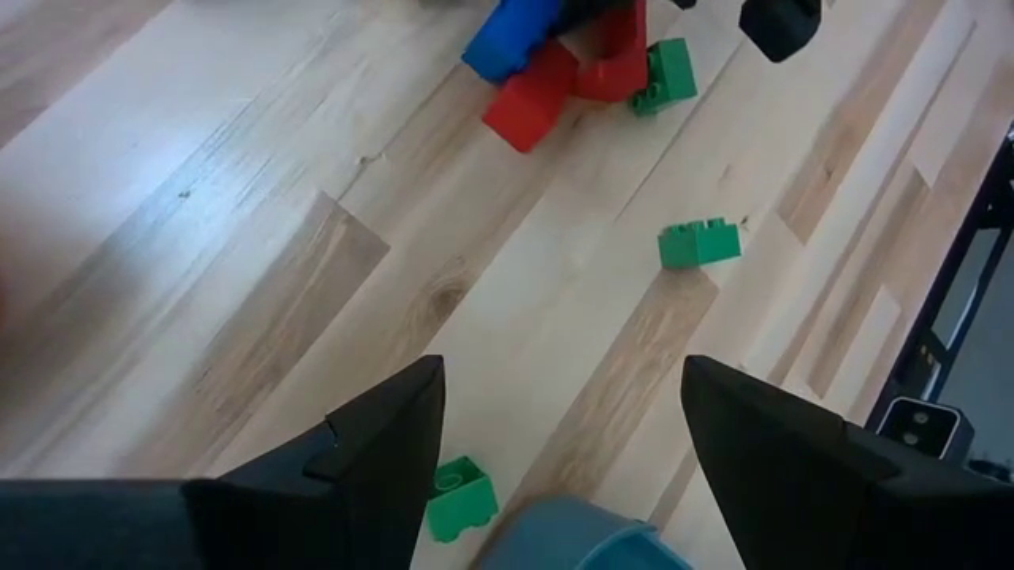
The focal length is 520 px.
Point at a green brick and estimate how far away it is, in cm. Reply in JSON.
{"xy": [670, 87], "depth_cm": 27.3}
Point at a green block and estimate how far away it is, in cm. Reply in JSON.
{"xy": [699, 243], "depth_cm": 28.4}
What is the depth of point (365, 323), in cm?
24.0
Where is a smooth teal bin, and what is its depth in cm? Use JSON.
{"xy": [564, 535], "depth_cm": 22.7}
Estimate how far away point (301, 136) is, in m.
0.227
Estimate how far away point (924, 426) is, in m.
0.364
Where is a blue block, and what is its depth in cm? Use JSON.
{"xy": [512, 34], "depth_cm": 23.0}
